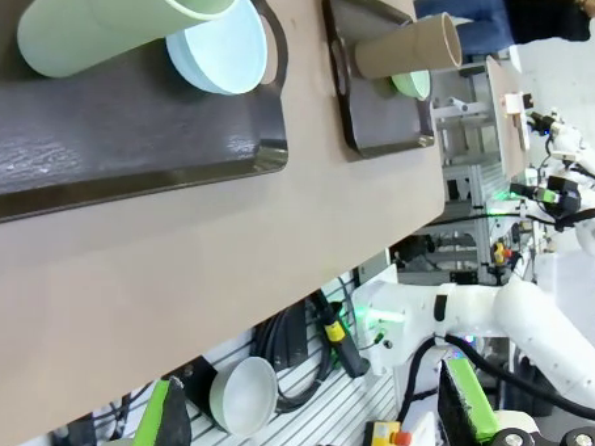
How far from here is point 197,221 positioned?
0.447 metres

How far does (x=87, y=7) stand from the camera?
0.747 feet

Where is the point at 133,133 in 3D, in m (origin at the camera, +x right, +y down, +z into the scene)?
(-0.139, -0.076, 0.382)

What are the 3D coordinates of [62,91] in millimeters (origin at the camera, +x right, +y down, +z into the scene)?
(-179, -100, 323)

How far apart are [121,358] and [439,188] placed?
88.6 cm

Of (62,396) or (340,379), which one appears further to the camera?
(340,379)

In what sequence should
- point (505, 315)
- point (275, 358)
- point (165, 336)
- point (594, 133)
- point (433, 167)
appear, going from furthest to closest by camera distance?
point (594, 133), point (433, 167), point (505, 315), point (275, 358), point (165, 336)

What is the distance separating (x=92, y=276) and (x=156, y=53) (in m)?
0.207

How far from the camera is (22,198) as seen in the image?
0.289 m

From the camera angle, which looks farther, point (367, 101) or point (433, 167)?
point (433, 167)

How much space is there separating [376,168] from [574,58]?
4.250 metres

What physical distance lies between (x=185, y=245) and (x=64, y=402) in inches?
7.09

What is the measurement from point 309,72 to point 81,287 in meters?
0.426

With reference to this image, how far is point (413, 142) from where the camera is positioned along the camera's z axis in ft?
3.020

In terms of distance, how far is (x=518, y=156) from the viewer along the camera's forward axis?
7.831 ft

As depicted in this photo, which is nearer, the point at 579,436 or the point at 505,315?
the point at 579,436

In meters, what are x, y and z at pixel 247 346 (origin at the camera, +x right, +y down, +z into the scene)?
(-0.076, 0.190, 0.711)

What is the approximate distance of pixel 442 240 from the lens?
294.1cm

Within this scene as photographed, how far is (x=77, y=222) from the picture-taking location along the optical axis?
1.112 ft

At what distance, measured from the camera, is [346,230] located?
0.689 meters

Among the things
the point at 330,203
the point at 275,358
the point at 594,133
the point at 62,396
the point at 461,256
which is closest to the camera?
the point at 62,396

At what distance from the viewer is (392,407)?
1.168 meters

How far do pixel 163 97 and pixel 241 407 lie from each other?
43.1 centimetres
